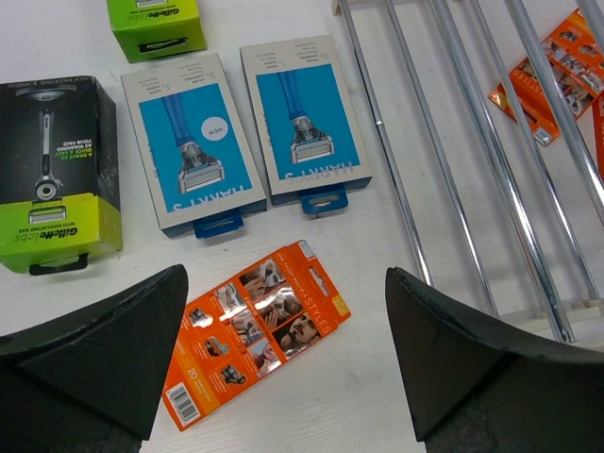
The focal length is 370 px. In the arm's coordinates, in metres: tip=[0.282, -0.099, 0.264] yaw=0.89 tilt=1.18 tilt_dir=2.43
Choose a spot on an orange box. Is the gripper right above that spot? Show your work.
Orange box: pixel (248, 326)
Where the gripper would land: (280, 314)
Error right in the picture ≈ -0.030 m
Error up in the picture ≈ -0.012 m
Picture right, in the arm's axes = (cos(yaw), sin(yaw)) = (cos(0.89), sin(0.89)) = (0.629, 0.777)
Picture up, in the arm's axes = (-sin(yaw), cos(yaw)) = (-0.777, 0.629)
Move = error right × picture right + error up × picture up = -0.030 × (0.629, 0.777) + (-0.012) × (-0.777, 0.629) = (-0.010, -0.031) m
Target = tip + move = (0.282, -0.099) + (-0.010, -0.031) = (0.272, -0.130) m
Distance to move = √((-0.010)² + (-0.031)²) = 0.033 m
Lined up (within 0.02 m)? 0.033 ≥ 0.02, so no
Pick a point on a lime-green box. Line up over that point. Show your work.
Lime-green box: pixel (152, 28)
Where the gripper would land: (280, 314)
Error right in the picture ≈ -0.151 m
Error up in the picture ≈ 0.306 m
Picture right, in the arm's axes = (cos(yaw), sin(yaw)) = (cos(0.89), sin(0.89)) = (0.629, 0.777)
Picture up, in the arm's axes = (-sin(yaw), cos(yaw)) = (-0.777, 0.629)
Move = error right × picture right + error up × picture up = -0.151 × (0.629, 0.777) + 0.306 × (-0.777, 0.629) = (-0.333, 0.075) m
Target = tip + move = (0.282, -0.099) + (-0.333, 0.075) = (-0.051, -0.024) m
Distance to move = √((-0.333)² + 0.075²) = 0.341 m
Already lined up (within 0.02 m)? 0.341 ≥ 0.02, so no
